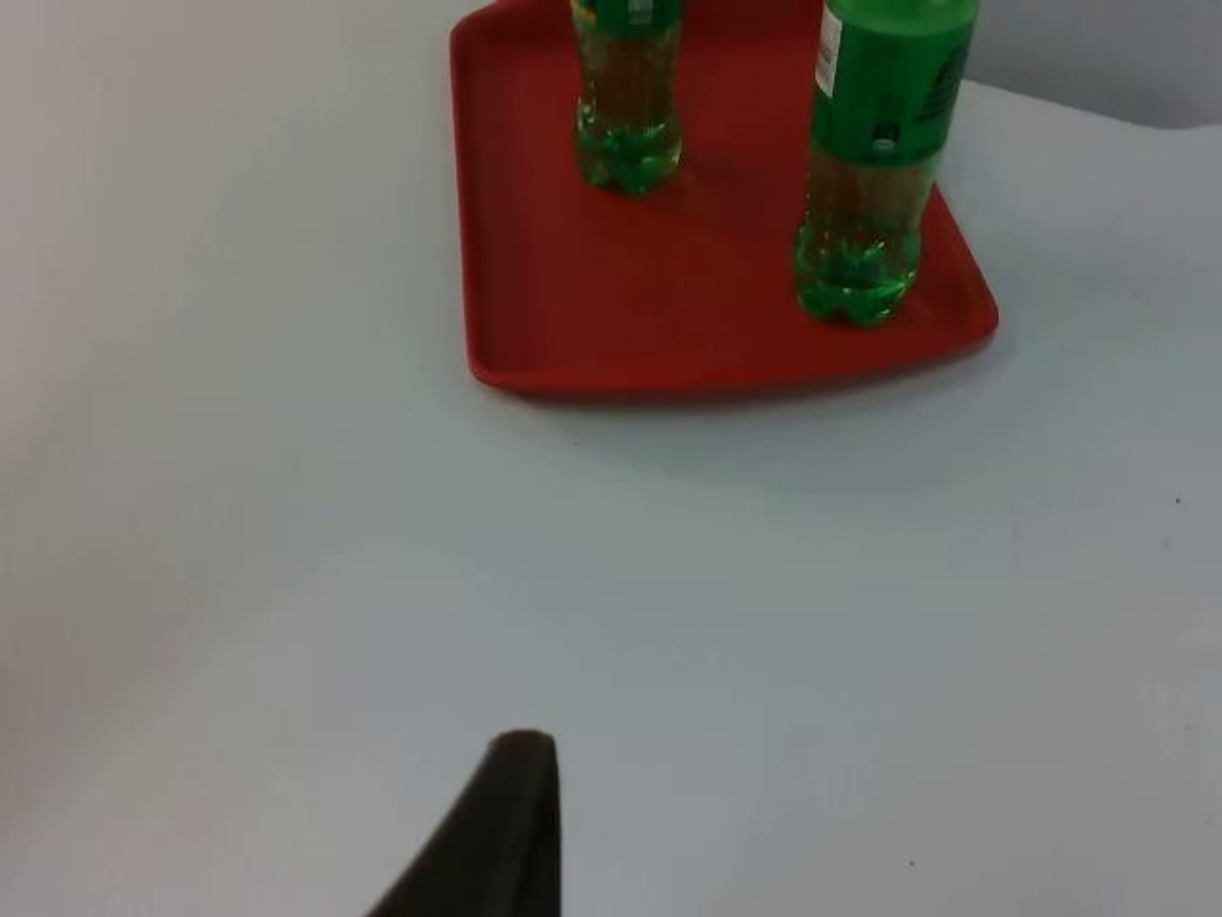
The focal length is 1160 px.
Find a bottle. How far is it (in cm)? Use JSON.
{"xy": [892, 56], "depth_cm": 46.0}
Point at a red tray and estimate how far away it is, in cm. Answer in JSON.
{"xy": [604, 295], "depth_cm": 59.6}
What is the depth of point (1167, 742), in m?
0.423
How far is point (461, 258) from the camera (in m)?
0.623
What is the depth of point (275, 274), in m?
0.619
